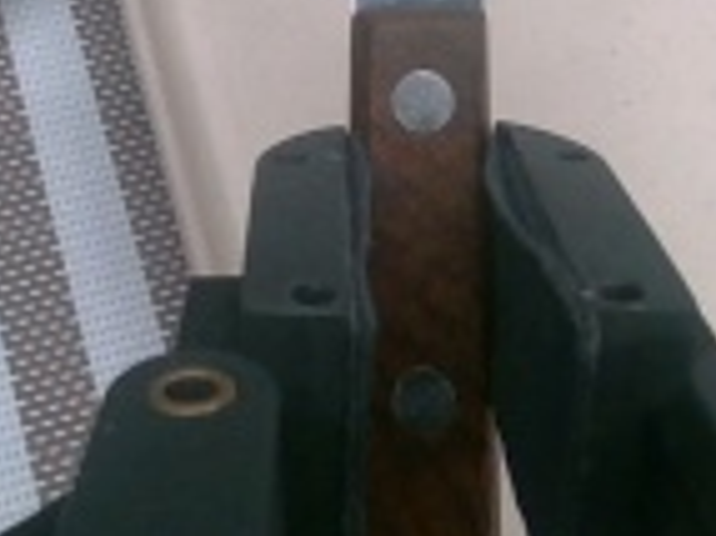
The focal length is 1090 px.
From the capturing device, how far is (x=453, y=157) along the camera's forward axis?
0.096 meters

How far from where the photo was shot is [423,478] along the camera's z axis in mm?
92

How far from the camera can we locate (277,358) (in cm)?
7.7

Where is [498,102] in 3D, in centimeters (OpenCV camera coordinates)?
(2.3, -2.8, 18.1)

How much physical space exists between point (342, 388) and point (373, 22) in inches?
1.37

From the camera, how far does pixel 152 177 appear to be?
17.1cm

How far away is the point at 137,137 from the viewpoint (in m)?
0.173

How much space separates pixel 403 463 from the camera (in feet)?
0.302

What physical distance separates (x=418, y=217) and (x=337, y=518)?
0.027 metres

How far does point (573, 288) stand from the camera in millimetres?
80

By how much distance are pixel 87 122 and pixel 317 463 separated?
0.109 m

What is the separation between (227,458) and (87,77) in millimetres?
122

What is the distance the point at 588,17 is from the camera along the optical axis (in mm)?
188

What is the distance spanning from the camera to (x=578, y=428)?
0.078 meters

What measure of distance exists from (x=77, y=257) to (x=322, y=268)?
94 mm

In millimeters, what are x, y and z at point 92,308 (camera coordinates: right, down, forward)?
(-40, 6, 164)

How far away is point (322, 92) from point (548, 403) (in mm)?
104

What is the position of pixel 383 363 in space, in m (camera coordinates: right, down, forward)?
(0.002, 0.008, 0.093)
